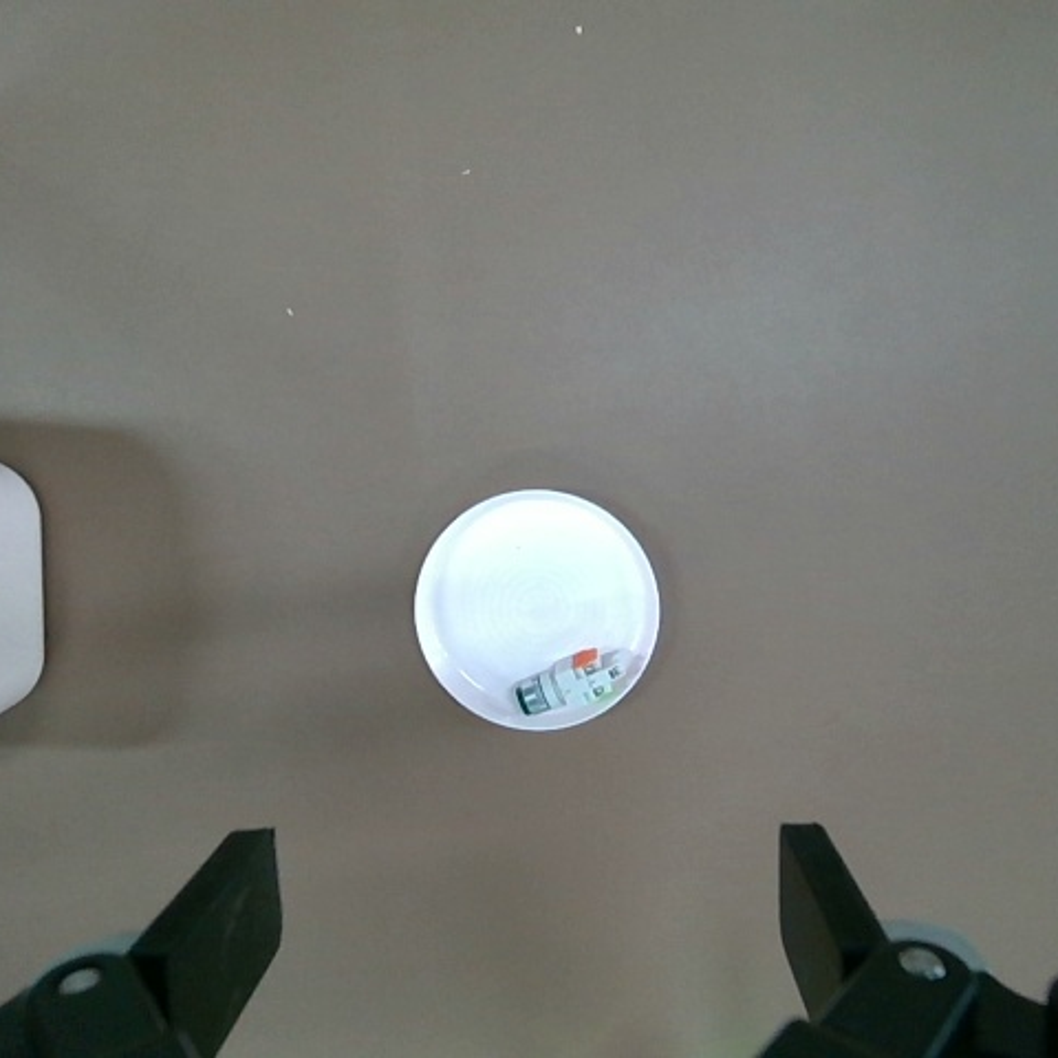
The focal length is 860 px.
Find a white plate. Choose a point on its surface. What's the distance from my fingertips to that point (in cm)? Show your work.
Where the fingertips would meet: pixel (528, 843), depth ~ 16.4 cm
White plate: pixel (538, 578), depth ~ 65.6 cm
Forward = object depth - fingertip depth = 65.6 - 16.4 = 49.2 cm
Right of the fingertips ~ -2.4 cm
Down from the fingertips ~ -2.4 cm
Total distance = sqrt(forward**2 + right**2 + down**2) = sqrt(49.2**2 + (-2.4)**2 + (-2.4)**2) = 49.3 cm
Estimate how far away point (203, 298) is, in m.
0.64
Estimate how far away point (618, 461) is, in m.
0.65
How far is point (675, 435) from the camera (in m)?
0.64
